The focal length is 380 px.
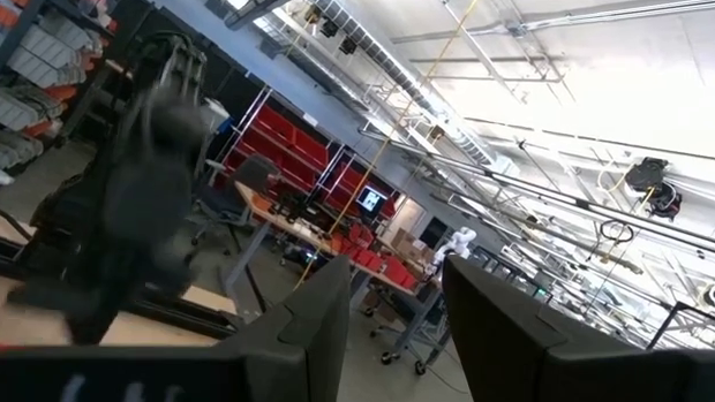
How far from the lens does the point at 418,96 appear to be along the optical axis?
15.448 feet

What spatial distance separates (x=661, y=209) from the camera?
3733 mm

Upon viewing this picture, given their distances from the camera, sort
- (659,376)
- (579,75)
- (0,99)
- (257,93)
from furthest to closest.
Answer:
(257,93) > (579,75) > (0,99) > (659,376)

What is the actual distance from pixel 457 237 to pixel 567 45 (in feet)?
6.275

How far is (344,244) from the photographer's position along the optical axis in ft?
10.224

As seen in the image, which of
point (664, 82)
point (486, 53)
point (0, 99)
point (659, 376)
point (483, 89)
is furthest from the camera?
point (483, 89)

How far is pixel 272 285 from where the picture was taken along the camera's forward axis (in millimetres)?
3813

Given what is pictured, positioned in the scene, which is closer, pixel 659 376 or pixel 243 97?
pixel 659 376

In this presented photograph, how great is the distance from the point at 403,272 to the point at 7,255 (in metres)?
3.165

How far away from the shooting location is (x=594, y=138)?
3.777 metres

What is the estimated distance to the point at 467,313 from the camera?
0.278ft

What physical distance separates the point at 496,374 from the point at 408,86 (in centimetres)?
481.4

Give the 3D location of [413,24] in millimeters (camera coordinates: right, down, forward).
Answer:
(584, -1844, 3899)

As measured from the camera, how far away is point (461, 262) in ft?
0.314

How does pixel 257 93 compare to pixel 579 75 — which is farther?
pixel 257 93

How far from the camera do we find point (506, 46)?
338.8cm

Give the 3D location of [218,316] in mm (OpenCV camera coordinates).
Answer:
(-296, 246, 788)

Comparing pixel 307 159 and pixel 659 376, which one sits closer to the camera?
pixel 659 376

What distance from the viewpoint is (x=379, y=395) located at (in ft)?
9.782

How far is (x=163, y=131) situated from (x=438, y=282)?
362.6 cm

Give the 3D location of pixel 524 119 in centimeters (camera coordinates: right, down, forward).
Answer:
(191.3, -93.9, 426.3)

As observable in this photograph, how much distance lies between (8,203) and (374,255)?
261.7 cm

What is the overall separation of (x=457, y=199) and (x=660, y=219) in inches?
95.77
